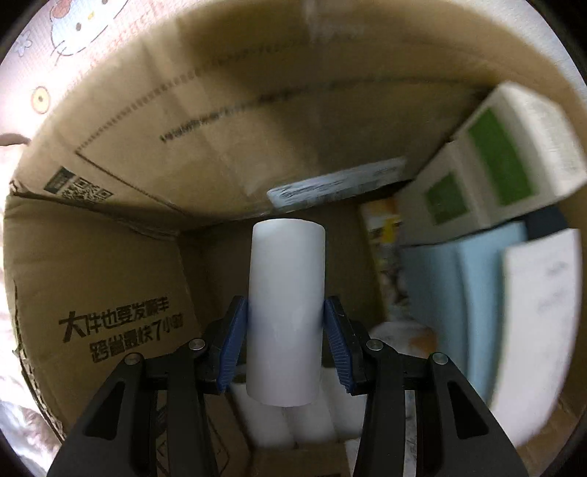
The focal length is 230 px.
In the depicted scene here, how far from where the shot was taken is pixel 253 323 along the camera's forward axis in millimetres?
109

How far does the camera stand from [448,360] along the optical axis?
0.198 feet

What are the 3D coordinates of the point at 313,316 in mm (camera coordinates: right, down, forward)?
(12, 37, 108)

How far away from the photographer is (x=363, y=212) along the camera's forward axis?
18.6 cm

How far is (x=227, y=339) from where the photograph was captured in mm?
81

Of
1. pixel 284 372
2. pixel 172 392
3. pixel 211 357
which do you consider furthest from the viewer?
pixel 284 372

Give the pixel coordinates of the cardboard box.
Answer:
[121, 278]

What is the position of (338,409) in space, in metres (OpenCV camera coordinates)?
(0.050, 0.171, 0.180)

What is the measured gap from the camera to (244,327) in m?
0.105

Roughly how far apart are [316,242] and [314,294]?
0.087 ft

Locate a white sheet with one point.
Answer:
[539,330]

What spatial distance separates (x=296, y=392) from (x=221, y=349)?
51 mm

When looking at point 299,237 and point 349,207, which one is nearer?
point 299,237

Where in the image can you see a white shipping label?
(338, 183)

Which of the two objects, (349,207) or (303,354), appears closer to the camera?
(303,354)

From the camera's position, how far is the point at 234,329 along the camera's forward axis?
0.090 metres

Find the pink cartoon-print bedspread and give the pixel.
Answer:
(73, 22)

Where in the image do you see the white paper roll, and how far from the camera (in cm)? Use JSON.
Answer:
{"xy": [286, 312], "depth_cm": 10.4}

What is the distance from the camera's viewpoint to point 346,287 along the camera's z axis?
0.187 metres

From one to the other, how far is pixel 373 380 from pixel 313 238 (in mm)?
74

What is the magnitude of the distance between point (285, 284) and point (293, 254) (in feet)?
0.049

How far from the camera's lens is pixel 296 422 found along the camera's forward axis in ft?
0.600

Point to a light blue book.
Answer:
[473, 293]
